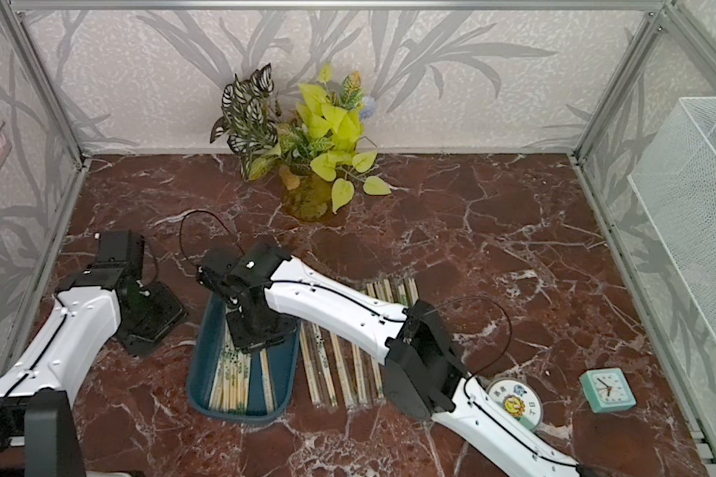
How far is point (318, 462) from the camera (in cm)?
81.4
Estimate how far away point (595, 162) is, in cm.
124.6
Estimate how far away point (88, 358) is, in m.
0.551
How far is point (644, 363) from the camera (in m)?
0.917
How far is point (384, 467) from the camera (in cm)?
80.8
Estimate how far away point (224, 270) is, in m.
0.767
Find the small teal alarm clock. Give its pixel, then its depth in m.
(607, 389), 0.861 m
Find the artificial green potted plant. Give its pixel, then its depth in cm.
(313, 149), 92.9 cm
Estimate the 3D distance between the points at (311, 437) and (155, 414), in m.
0.255
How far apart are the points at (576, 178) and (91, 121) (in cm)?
110.0
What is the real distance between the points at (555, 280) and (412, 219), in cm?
29.6
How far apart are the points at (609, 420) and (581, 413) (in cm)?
4.4
